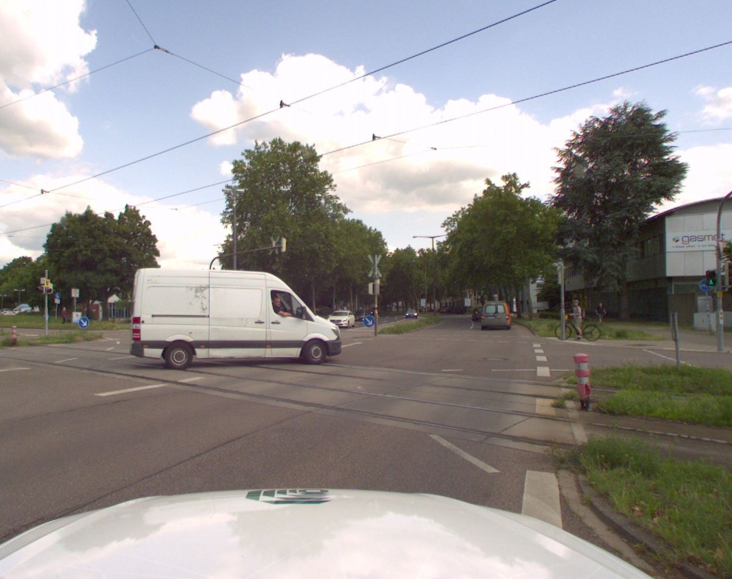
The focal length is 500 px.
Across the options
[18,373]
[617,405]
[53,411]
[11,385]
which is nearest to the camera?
[53,411]

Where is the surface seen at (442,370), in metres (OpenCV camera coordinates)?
(1.69, 1.93, 12.58)

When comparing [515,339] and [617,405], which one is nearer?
[617,405]

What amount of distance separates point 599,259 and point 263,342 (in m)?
38.0

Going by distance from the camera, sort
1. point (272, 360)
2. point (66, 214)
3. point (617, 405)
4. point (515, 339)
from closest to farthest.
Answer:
point (617, 405) → point (272, 360) → point (515, 339) → point (66, 214)

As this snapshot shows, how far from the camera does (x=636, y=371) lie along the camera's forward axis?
38.7ft

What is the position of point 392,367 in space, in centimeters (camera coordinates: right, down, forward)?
(52, 196, 1306)

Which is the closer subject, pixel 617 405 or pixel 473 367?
pixel 617 405

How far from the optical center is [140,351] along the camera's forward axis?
38.5 ft

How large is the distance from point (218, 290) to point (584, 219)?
39218 millimetres

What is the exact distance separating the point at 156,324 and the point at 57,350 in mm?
8160

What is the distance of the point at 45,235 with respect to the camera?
160 ft

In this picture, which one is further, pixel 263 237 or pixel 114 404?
pixel 263 237

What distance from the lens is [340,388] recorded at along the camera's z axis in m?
9.49

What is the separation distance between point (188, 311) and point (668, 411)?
9.80 meters

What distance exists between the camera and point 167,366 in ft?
39.3

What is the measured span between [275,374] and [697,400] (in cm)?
757

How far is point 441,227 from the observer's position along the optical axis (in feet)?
234

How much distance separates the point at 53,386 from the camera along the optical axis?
8.65m

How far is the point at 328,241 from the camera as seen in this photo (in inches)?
1844

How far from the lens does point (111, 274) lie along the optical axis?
48.2 m

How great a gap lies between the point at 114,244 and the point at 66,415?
4786cm

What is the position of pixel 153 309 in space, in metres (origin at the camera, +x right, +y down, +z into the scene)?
(-5.40, 0.49, 11.94)
